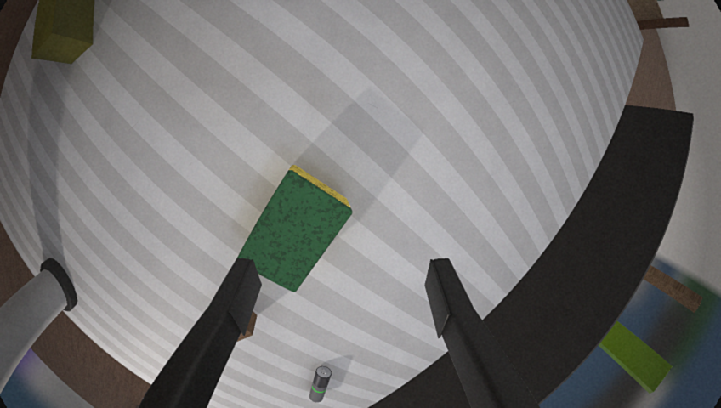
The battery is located 0.270 m from the end effector's fingertips.
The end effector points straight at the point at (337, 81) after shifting 0.009 m to the left and 0.068 m up.
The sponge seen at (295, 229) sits 0.191 m from the camera.
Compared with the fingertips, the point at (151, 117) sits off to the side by 0.186 m to the left.
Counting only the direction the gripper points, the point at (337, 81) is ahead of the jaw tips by 0.149 m.
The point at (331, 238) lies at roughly 0.198 m from the camera.
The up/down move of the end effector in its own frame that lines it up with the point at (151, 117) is 0.060 m up.
